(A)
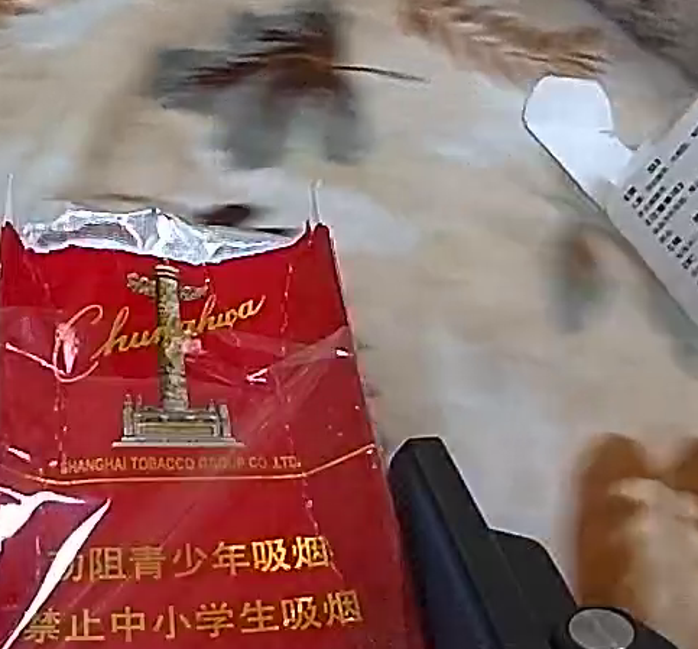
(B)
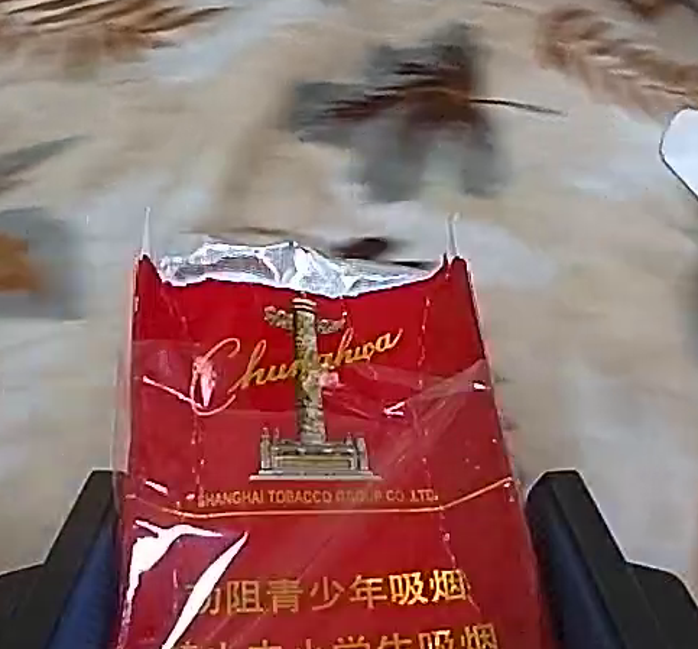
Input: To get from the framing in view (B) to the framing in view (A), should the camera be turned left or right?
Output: right
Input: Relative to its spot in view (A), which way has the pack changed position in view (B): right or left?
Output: right
